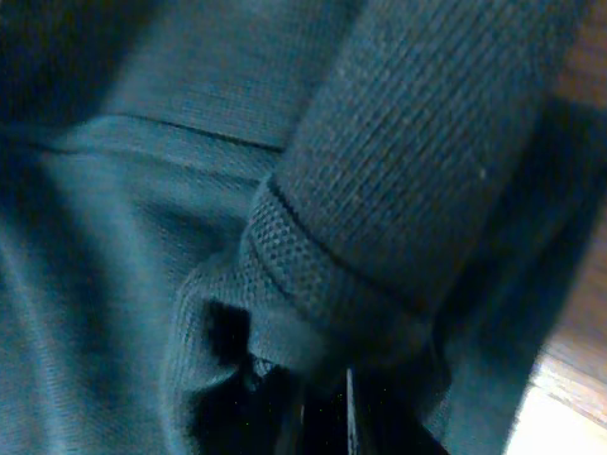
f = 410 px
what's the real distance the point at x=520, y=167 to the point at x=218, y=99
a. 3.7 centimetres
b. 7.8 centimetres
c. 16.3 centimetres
b.
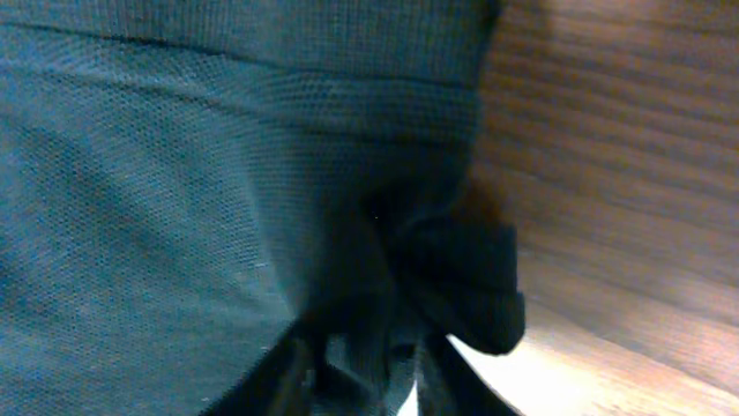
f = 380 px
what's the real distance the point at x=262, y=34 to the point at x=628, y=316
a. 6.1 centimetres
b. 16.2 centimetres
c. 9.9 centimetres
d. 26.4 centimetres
c.
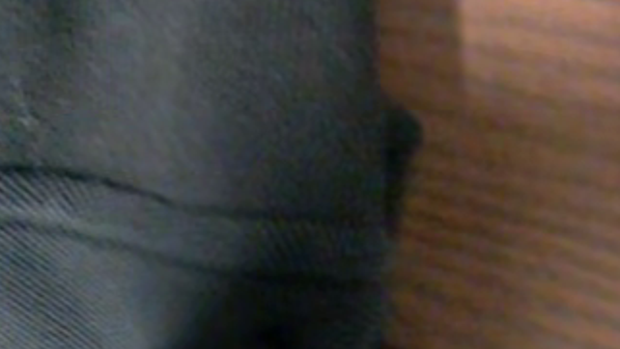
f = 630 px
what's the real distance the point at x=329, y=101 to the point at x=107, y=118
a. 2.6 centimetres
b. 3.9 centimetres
b.
